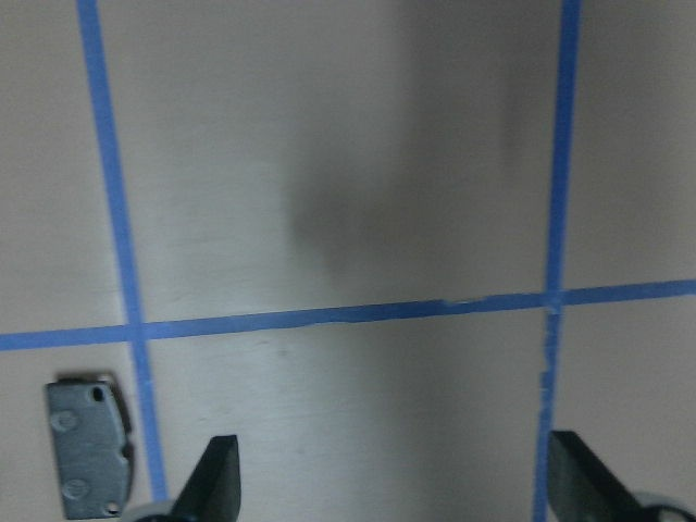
Tell me the distance from the viewpoint to the surface at (516,353). [m] 0.304 m.
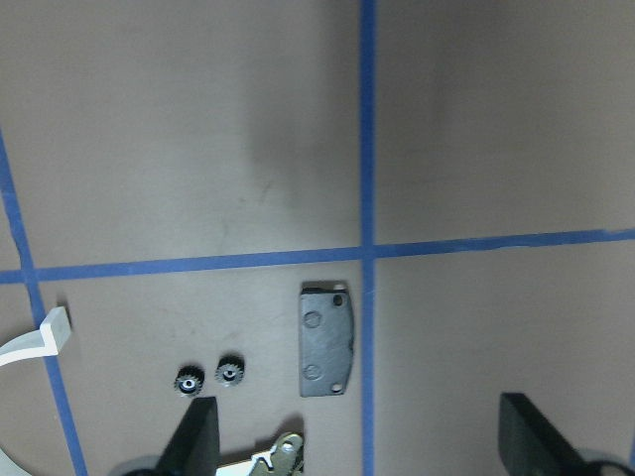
Tell me the distance from the viewpoint to the surface at (232,51). [m] 0.310 m.
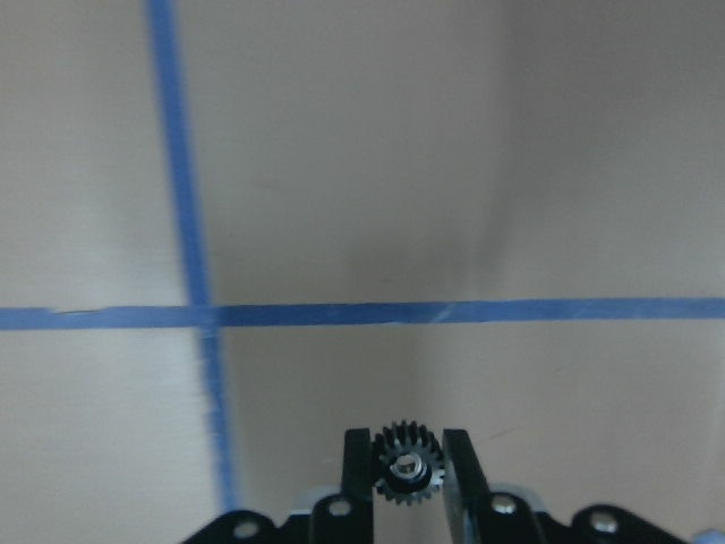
Tell me the distance from the viewpoint to the surface at (520,112). [m] 0.220 m.
